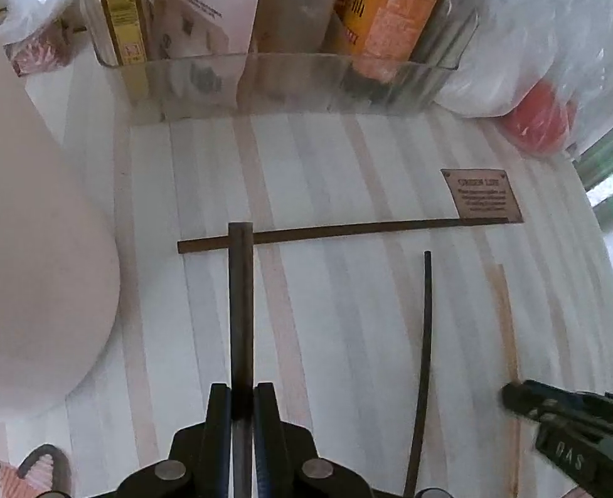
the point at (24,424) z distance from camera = 163 millimeters.
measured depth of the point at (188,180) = 245 millimeters.
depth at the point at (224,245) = 235 millimeters.
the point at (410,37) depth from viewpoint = 226 millimeters.
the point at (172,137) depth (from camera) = 253 millimeters.
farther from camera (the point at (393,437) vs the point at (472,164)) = The point at (472,164).
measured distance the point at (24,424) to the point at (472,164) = 396 millimeters.
